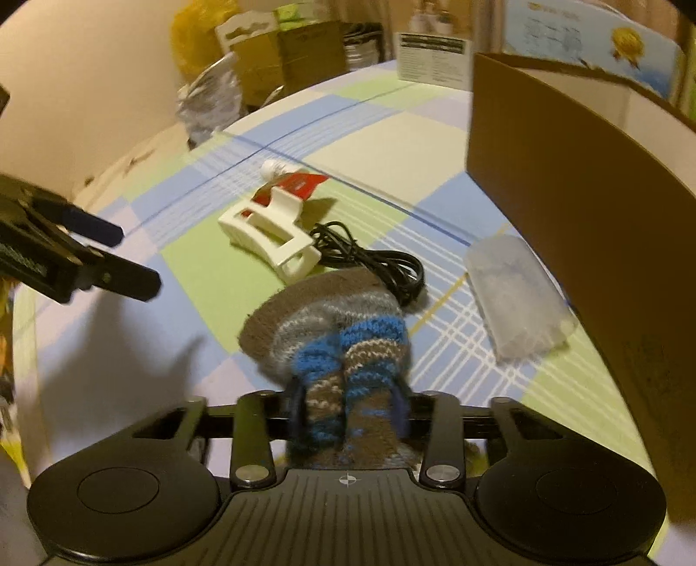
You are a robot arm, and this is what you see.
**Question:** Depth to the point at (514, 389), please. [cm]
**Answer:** Roughly 15.9 cm.

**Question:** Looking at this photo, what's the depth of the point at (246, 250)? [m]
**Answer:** 0.247 m.

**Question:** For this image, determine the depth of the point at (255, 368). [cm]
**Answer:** Its depth is about 18.4 cm.

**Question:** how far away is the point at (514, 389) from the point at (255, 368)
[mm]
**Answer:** Just about 149 mm.

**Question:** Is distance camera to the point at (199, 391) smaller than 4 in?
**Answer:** no

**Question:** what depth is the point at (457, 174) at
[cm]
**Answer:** About 27.8 cm from the camera.

